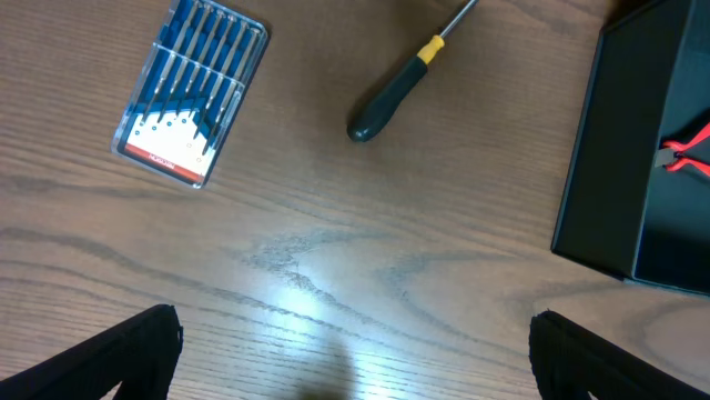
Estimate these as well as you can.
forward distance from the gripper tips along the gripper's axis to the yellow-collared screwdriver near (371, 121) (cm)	19.1
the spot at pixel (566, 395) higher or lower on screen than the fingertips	lower
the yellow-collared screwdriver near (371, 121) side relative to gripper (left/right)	right
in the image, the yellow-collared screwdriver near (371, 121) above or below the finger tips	above
